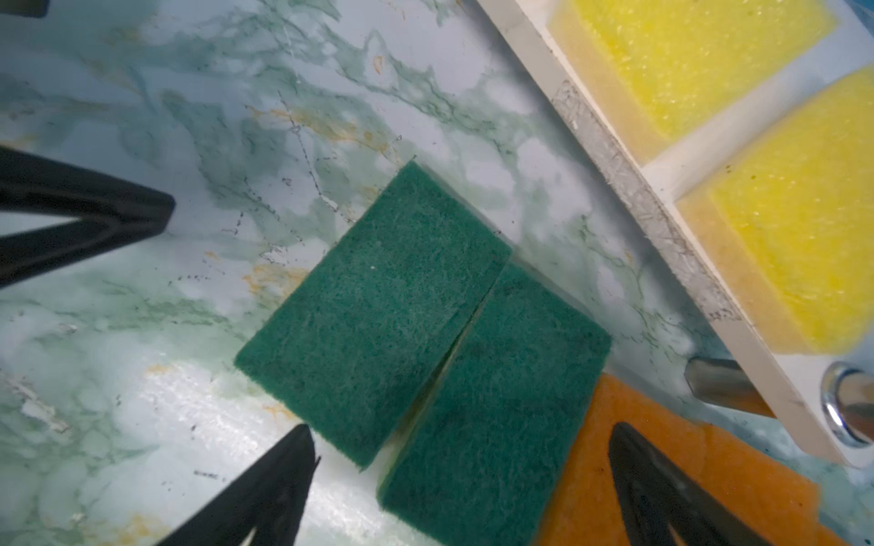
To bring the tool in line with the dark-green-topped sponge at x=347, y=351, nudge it left.
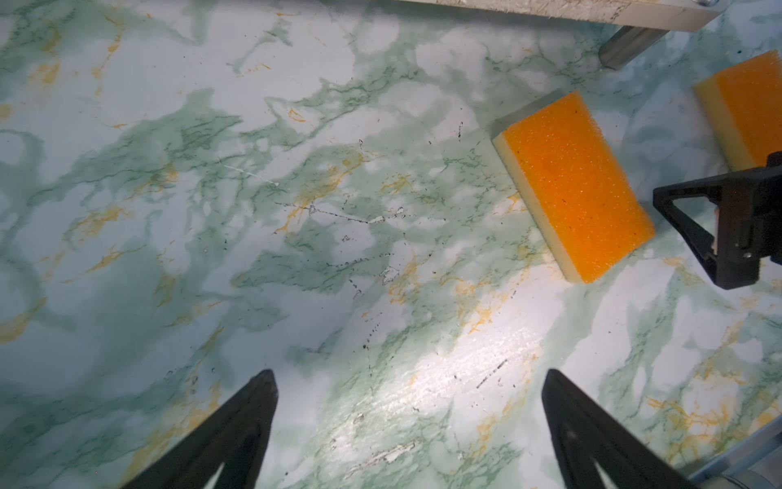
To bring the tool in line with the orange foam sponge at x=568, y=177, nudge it right.
